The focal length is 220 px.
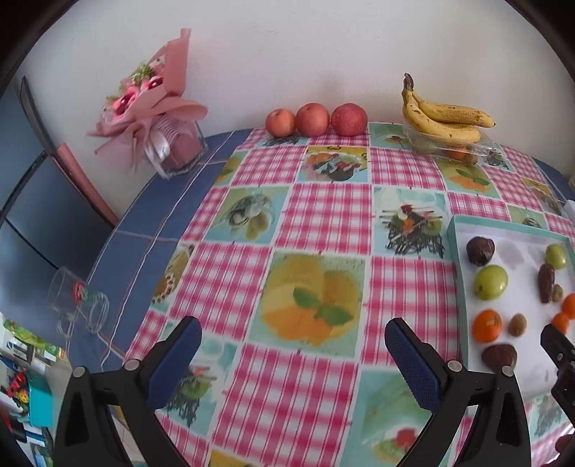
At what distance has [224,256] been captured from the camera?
28.2cm

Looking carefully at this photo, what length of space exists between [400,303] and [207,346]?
0.211m

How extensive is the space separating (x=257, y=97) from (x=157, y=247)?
41.0 centimetres

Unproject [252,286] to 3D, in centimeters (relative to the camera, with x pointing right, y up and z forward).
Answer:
(-4.4, -3.8, 24.9)

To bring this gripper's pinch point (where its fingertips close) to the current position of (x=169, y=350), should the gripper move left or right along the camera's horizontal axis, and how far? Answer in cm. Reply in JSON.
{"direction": "left", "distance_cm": 4.8}

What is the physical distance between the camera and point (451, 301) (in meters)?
0.186

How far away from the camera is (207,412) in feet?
0.555

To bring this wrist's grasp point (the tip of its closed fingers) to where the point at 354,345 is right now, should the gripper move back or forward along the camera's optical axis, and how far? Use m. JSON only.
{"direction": "forward", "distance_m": 0.059}

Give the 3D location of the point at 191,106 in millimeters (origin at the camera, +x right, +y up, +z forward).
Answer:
(-174, 255, 293)

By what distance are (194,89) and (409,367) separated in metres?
0.673

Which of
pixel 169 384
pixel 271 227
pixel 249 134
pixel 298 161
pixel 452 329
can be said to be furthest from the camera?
pixel 249 134

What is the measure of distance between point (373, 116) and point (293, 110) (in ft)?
0.615

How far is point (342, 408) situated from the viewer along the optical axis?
157 millimetres

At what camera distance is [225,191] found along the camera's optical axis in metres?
0.363

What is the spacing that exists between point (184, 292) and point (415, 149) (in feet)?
1.450

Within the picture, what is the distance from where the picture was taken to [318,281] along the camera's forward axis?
0.774 ft

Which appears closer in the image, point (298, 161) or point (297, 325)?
point (297, 325)

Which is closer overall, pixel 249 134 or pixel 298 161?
pixel 298 161

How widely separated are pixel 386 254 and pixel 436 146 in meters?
0.225

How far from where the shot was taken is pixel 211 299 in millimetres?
250

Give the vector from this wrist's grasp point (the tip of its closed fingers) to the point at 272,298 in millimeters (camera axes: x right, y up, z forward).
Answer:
(-20, -14, 105)

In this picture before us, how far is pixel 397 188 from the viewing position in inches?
11.04

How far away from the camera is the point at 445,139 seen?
0.254 meters

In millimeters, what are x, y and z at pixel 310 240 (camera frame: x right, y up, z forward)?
(24, 16, 269)

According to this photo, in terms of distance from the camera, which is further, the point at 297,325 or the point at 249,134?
the point at 249,134

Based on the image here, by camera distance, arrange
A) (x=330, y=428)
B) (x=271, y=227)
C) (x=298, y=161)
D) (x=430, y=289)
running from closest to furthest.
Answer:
1. (x=330, y=428)
2. (x=430, y=289)
3. (x=271, y=227)
4. (x=298, y=161)

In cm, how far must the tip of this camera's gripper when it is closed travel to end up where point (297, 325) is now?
9.1
